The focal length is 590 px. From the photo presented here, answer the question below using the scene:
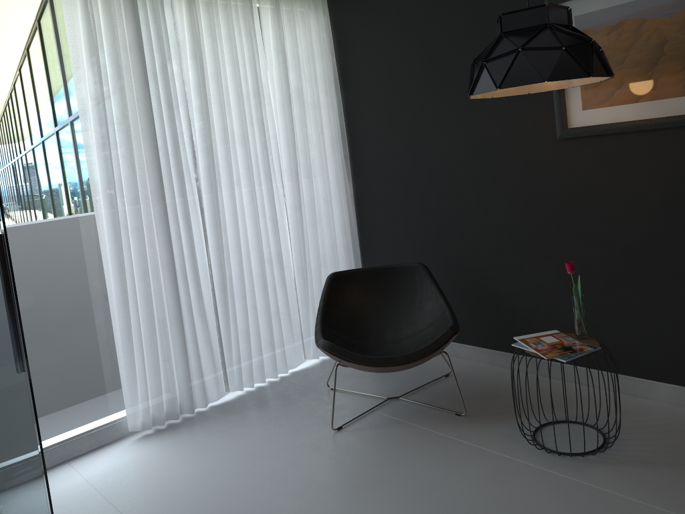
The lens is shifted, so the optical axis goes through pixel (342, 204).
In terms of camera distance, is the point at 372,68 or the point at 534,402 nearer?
the point at 534,402

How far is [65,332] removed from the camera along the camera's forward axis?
3.09 metres

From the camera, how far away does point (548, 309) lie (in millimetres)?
3289

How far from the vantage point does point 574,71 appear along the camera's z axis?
2.25 m

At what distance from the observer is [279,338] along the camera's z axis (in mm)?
3847

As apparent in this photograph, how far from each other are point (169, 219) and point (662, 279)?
2596mm

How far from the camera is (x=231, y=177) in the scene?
3.59 metres

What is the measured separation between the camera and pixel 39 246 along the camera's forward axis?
9.87 feet

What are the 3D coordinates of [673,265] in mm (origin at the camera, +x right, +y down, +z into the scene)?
(1555, 287, 2772)

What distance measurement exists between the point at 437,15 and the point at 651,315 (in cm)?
203

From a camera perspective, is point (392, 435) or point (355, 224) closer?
point (392, 435)

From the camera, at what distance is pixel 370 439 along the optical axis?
9.44 ft

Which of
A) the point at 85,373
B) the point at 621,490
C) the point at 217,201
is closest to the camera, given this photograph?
the point at 621,490

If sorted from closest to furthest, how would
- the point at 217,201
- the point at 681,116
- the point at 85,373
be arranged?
1. the point at 681,116
2. the point at 85,373
3. the point at 217,201

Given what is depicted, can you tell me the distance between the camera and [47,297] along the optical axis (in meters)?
3.03

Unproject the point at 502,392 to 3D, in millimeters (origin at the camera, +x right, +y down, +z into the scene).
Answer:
(871, 1027, 3224)

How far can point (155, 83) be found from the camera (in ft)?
10.8

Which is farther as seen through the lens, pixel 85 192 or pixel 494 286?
pixel 494 286

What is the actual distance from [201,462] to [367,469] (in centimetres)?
83

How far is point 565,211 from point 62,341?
8.94 ft

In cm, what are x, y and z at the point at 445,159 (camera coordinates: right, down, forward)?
(64, -28, 366)

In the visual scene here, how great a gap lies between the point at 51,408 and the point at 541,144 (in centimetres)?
291

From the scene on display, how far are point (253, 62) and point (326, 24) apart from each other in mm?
713
